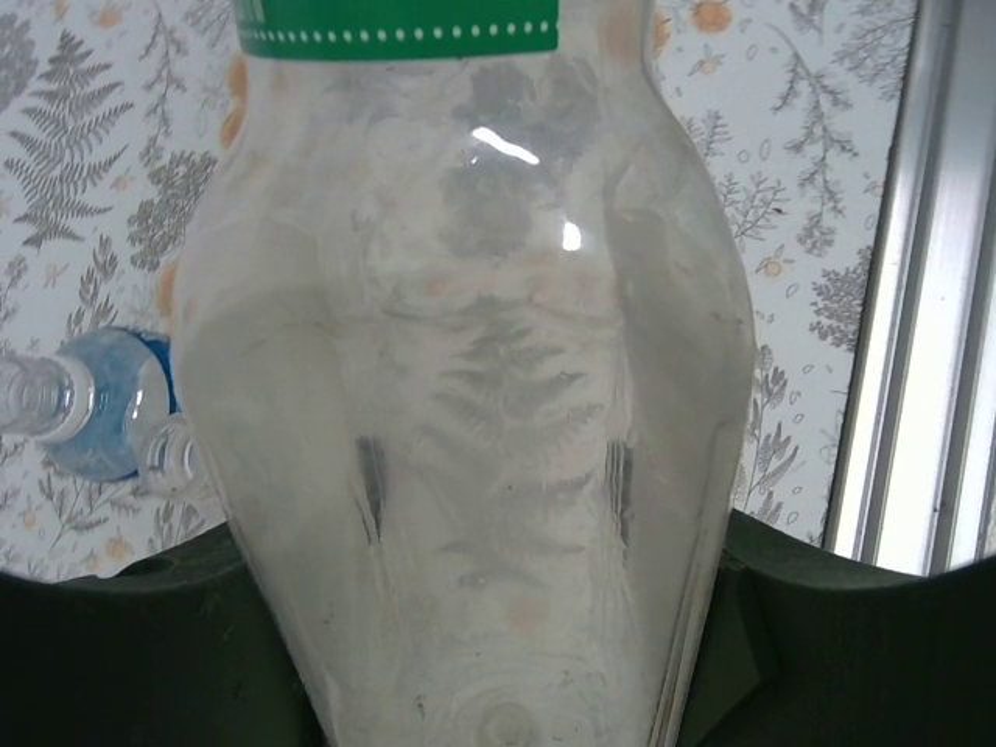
lateral gap from the gripper to the bottle at column 91, row 397 - 6 inches to the left
jaw tips to the bottle at column 91, row 397 forward along the gripper's axis - 2 inches
